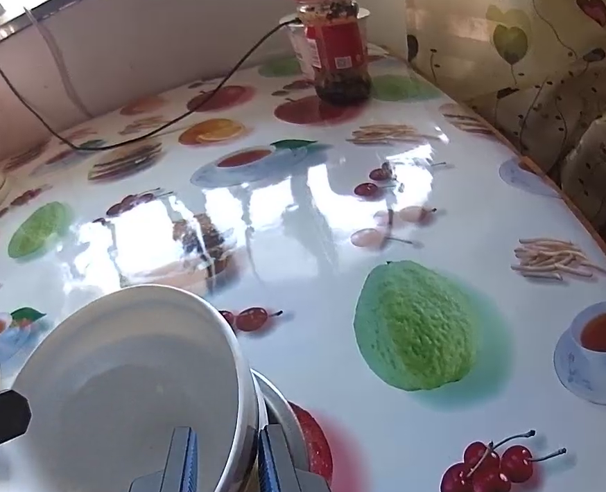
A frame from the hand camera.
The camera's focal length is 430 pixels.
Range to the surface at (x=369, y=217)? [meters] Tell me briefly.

Somewhere near 0.308 m.

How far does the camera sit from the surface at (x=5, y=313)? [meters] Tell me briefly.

0.297 m.

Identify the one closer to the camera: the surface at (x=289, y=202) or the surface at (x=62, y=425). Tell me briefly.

The surface at (x=62, y=425).

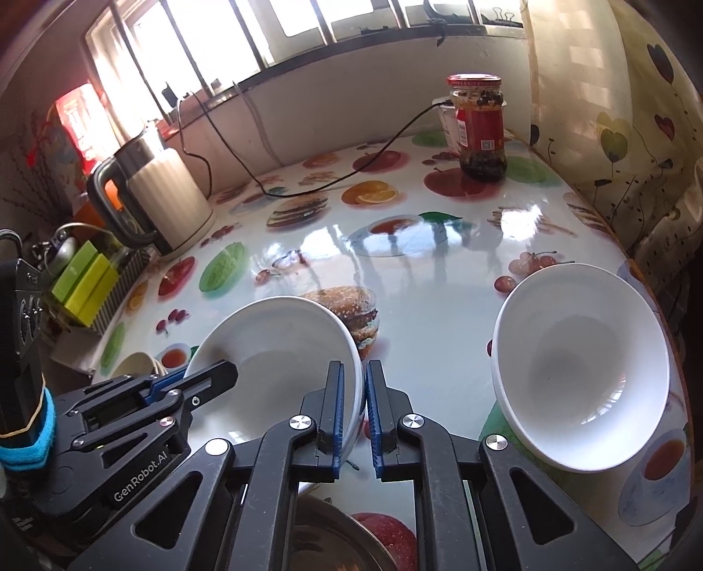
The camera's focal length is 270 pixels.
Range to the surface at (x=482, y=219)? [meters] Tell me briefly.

Somewhere near 0.245 m.

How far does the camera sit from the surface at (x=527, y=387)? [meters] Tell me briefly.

0.127 m.

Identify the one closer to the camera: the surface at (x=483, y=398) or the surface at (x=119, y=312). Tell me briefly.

The surface at (x=483, y=398).

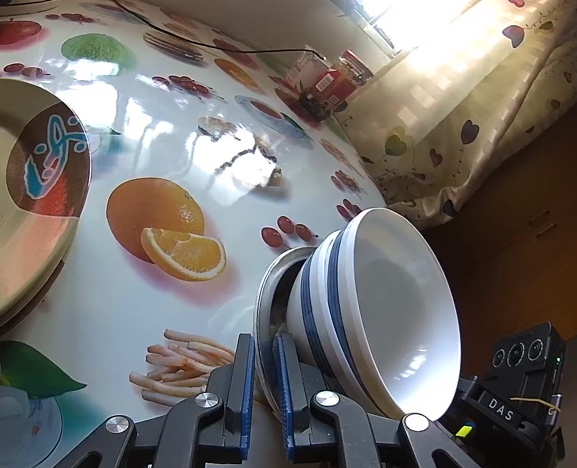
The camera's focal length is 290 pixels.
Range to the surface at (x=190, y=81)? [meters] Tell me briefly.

Somewhere near 0.278 m.

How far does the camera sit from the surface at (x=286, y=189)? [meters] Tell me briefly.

0.279 m.

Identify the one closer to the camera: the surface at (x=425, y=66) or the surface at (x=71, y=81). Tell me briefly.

The surface at (x=71, y=81).

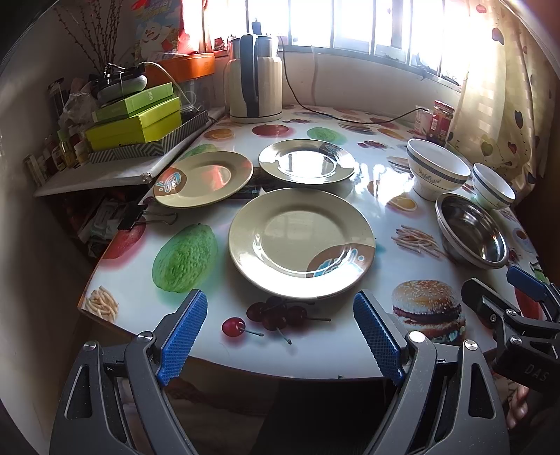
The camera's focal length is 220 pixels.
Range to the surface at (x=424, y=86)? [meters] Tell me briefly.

Somewhere near 0.498 m.

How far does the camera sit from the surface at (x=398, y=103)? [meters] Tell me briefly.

0.577 m.

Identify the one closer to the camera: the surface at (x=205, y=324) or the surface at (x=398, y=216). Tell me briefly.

The surface at (x=205, y=324).

